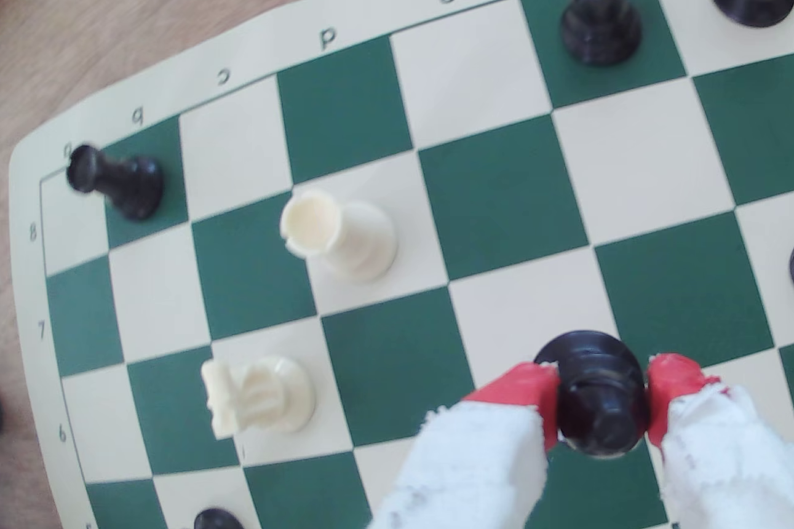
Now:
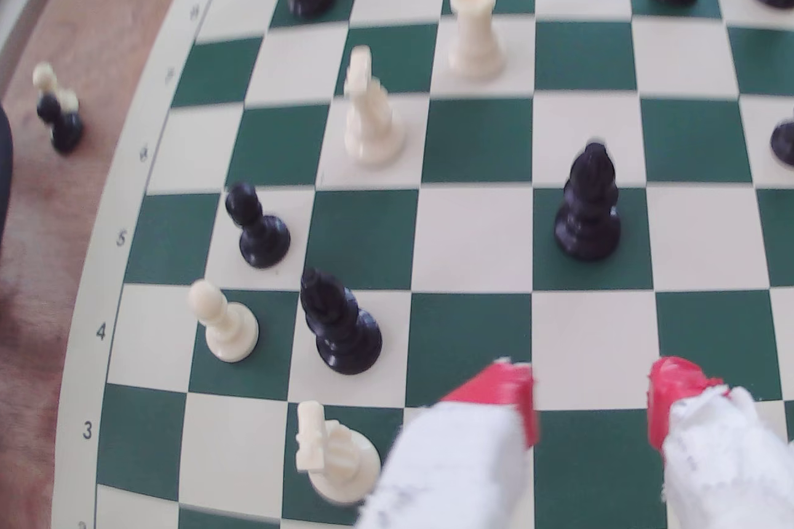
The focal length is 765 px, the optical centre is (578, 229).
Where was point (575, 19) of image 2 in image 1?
[472, 132]
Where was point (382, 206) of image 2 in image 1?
[320, 491]
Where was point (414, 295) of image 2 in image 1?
out of view
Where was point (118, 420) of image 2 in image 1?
out of view
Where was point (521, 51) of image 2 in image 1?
[412, 215]
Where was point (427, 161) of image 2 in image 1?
[348, 421]
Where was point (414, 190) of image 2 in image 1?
[347, 464]
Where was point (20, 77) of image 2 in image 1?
out of view
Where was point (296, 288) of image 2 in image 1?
out of view
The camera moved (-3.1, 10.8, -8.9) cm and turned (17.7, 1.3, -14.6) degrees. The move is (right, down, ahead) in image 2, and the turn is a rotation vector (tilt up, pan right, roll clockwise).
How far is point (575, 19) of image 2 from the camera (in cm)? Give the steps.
Same point in image 1: (472, 132)
Lens distortion: too large to triangulate
Depth by eye ≈ 28.0 cm
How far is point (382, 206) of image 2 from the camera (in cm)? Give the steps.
Same point in image 1: (320, 491)
Lens distortion: too large to triangulate
Depth by eye ≈ 24.0 cm
